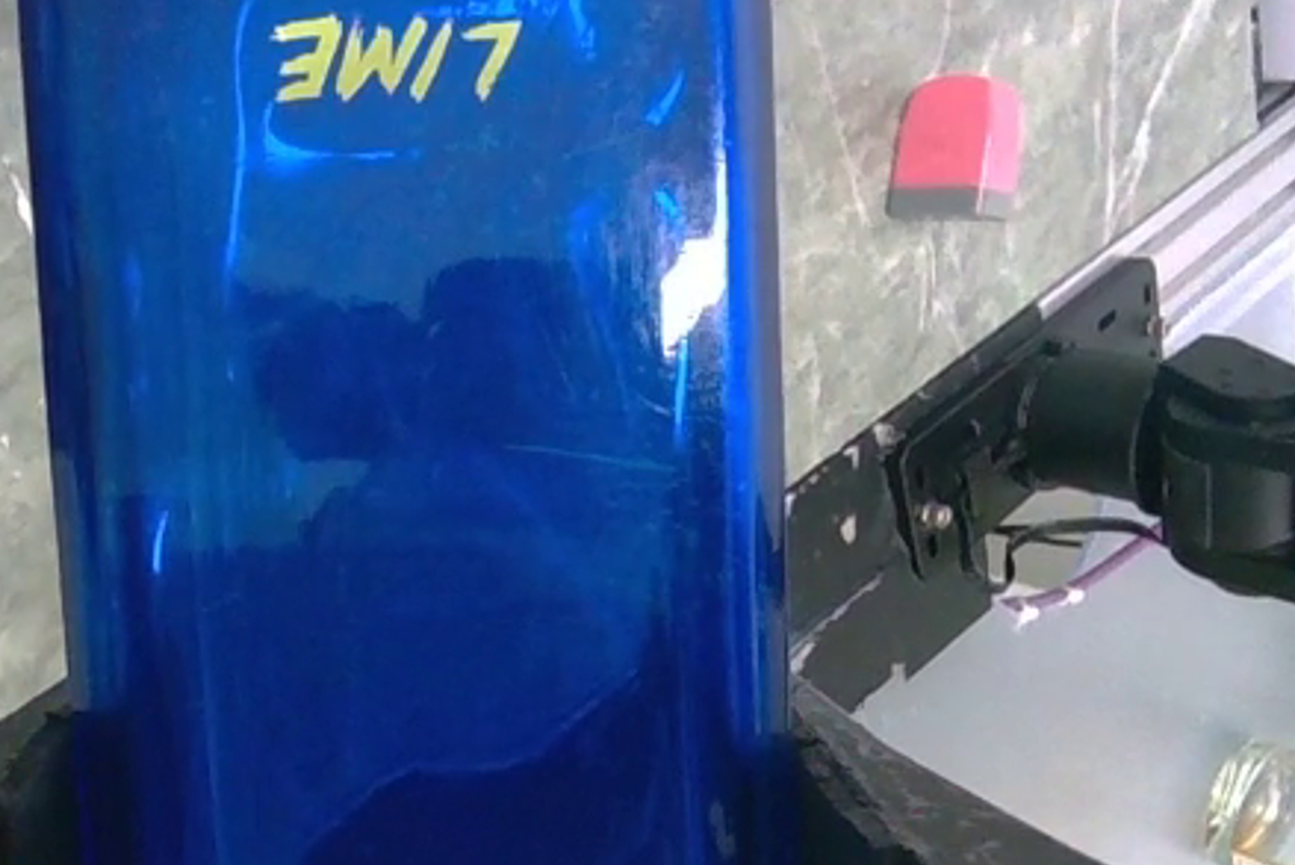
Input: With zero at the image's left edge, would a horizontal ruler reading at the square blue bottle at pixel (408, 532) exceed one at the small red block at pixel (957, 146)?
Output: No
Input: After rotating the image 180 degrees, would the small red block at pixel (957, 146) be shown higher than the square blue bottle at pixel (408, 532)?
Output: No
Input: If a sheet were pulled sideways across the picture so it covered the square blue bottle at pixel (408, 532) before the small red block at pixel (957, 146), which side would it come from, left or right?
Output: Left
